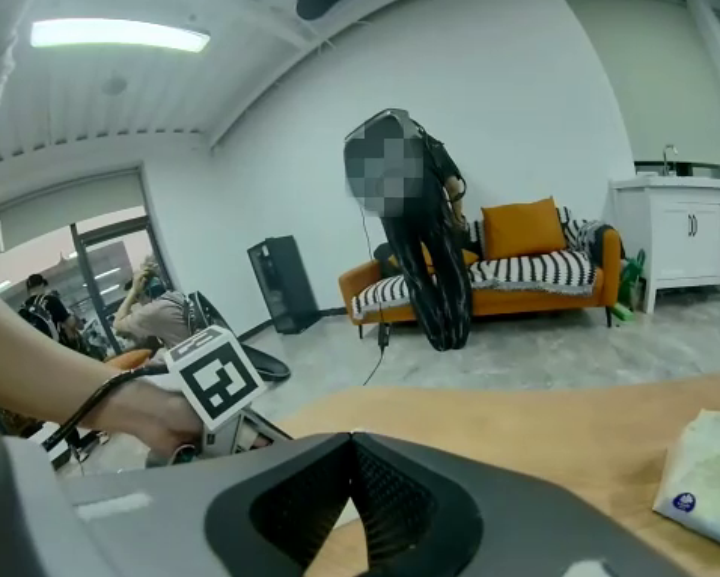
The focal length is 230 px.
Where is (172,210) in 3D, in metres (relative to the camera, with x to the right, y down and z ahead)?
(-2.106, -0.961, 2.107)

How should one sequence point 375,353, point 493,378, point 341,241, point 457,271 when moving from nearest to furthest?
point 493,378 < point 457,271 < point 375,353 < point 341,241

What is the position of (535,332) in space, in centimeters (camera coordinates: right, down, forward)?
(100.3, 22.0, 109.3)

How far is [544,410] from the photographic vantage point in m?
0.23

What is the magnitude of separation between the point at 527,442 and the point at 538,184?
1.76 metres

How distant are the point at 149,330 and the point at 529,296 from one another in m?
2.07

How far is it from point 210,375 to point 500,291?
4.167ft

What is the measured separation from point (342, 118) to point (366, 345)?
6.354 ft

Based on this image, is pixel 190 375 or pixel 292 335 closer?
pixel 190 375

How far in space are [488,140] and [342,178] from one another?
1214 millimetres

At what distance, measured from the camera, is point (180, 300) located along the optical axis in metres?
1.16

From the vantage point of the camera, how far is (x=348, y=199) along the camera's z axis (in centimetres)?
202.1

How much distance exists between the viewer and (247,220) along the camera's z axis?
2.65 metres

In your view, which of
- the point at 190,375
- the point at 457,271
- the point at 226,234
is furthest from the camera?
the point at 226,234

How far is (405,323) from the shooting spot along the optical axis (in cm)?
174.7

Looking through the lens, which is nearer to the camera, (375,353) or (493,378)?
(493,378)

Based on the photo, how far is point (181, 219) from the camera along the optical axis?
7.205ft

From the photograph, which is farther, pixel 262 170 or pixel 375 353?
pixel 262 170

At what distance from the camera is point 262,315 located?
2947mm

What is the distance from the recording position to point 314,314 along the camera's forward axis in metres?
2.52

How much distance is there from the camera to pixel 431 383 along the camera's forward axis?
1008mm

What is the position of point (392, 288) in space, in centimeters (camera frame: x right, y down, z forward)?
(20.9, -0.2, 145.9)

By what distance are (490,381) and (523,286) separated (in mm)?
508
